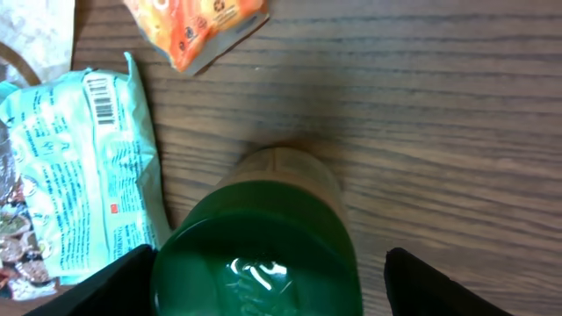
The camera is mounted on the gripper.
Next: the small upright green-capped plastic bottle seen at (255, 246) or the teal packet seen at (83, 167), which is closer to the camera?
The small upright green-capped plastic bottle is in front.
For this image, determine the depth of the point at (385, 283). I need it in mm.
I'd say 96mm.
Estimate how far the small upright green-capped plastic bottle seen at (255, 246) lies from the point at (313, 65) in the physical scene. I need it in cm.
The distance is about 10.6cm.
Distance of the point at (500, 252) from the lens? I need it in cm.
15.6cm.
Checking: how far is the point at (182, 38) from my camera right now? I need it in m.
I'd say 0.126m.
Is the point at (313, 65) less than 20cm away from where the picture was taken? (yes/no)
yes
